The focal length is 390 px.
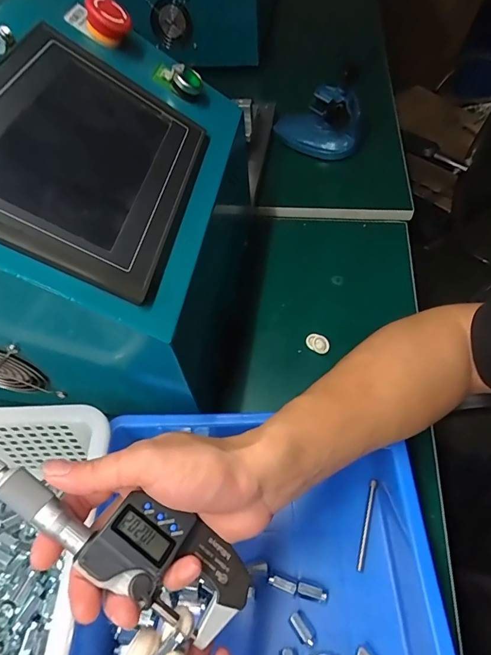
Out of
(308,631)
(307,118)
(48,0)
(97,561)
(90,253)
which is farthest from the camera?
(307,118)

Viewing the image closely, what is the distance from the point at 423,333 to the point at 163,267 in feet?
0.67

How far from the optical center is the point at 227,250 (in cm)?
50.6

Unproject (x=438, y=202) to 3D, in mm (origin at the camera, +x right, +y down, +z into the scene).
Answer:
(487, -317, 991)

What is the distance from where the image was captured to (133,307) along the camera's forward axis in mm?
251

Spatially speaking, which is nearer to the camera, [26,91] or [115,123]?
[26,91]

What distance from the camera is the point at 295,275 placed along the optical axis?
0.49 metres

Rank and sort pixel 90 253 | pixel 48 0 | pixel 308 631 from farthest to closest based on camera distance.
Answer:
pixel 48 0 → pixel 308 631 → pixel 90 253

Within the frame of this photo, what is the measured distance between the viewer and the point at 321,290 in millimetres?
477

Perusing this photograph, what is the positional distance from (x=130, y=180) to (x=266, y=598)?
0.33 meters

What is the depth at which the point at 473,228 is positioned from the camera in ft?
3.66

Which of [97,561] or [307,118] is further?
[307,118]

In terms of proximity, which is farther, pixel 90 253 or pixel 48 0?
pixel 48 0

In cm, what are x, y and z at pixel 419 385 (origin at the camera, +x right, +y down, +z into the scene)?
(12.5, 4.2, 28.0)

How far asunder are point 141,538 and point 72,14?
0.41 metres

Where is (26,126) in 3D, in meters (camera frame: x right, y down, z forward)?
(-0.146, -0.134, 0.259)

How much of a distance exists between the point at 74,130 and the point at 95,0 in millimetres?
138

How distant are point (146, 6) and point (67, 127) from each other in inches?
26.88

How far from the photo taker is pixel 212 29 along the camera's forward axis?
0.77 metres

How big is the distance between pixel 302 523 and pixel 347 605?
2.52 inches

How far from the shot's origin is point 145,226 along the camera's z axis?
0.28m

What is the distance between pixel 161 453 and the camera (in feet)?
0.67

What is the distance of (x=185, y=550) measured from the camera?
228mm
